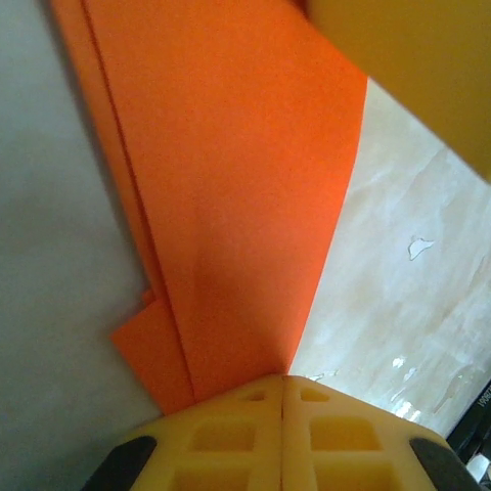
Input: Aligning with the orange sheet seen at [229, 104]. Lateral correction? Vertical correction (millimetres)?
Output: 7 to the left; 66 up
